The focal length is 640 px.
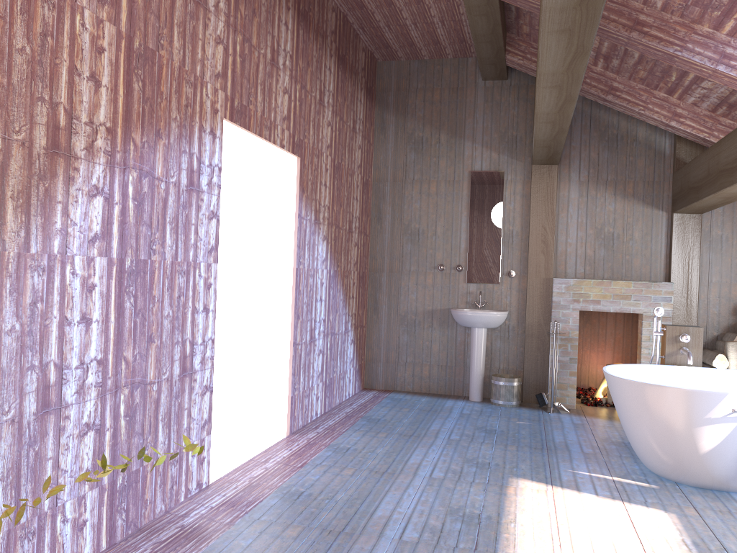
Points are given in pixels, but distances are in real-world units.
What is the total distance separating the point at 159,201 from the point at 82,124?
2.02 feet

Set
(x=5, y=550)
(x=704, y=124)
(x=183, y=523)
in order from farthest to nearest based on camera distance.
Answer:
(x=704, y=124), (x=183, y=523), (x=5, y=550)

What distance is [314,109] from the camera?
520cm

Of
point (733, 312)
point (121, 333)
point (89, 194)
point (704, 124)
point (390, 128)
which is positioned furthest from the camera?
point (390, 128)

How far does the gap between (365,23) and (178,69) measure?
3.22 metres

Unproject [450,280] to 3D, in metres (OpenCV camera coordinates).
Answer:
(0.89, 0.04, 6.88)

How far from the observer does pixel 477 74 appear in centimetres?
683

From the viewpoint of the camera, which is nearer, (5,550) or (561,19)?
(5,550)

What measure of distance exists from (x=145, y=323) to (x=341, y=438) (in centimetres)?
225

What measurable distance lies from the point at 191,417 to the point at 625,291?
4495 mm

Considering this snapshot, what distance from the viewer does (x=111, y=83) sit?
9.03ft

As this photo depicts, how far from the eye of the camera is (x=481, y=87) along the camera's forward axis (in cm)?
682

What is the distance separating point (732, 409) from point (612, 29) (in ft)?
8.56

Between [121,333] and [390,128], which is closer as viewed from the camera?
[121,333]

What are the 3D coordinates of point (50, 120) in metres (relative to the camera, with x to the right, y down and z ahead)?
(-1.21, -0.59, 2.42)

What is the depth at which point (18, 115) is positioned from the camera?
227 cm

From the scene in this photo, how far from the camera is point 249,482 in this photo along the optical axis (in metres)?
3.81

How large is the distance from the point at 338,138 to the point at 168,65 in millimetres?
2798

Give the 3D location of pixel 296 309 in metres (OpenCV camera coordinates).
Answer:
(-0.56, 0.26, 5.00)

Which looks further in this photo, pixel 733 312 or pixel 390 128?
pixel 390 128

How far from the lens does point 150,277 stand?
3.09 m

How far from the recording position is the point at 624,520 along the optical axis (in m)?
3.42

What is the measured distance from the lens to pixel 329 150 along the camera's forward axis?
5615mm
